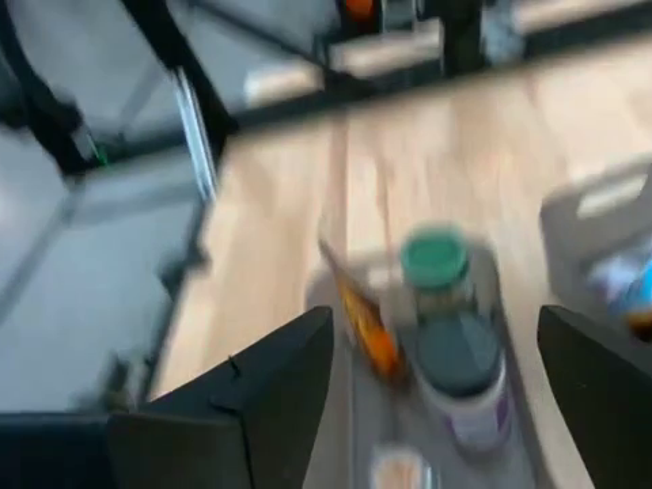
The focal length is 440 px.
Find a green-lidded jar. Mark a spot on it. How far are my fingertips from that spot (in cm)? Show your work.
Where the fingertips would meet: at (434, 322), depth ≈ 10.9 cm
Green-lidded jar: at (433, 250), depth ≈ 27.7 cm
Ahead = object depth - fingertip depth = 27.7 - 10.9 = 16.8 cm
Right of the fingertips ≈ 1.6 cm
Down from the fingertips ≈ -1.6 cm
Straight-line distance = √(ahead² + right² + down²) = √(16.8² + 1.6² + (-1.6)²) = 17.0 cm
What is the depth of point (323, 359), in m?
0.096
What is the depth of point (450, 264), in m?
0.269
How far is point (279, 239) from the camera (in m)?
0.484
